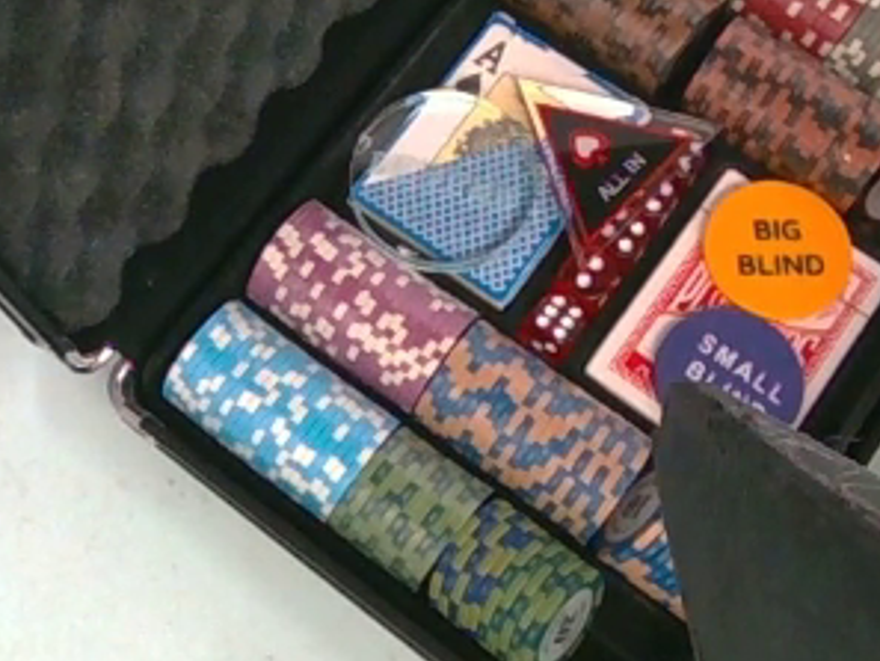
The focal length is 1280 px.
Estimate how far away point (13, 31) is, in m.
0.318
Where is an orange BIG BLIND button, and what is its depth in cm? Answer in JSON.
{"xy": [774, 241], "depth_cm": 42.2}
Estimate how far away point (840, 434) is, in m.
0.404
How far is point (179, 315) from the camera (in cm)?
41.1
